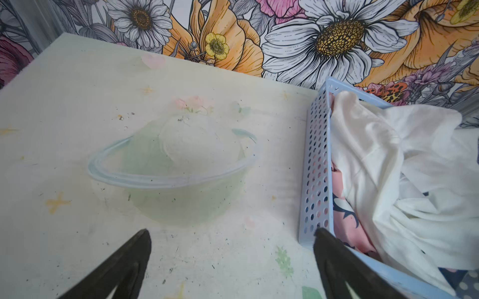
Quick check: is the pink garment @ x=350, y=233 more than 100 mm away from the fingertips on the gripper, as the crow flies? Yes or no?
Yes.

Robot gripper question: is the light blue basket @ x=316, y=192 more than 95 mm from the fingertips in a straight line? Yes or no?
Yes.

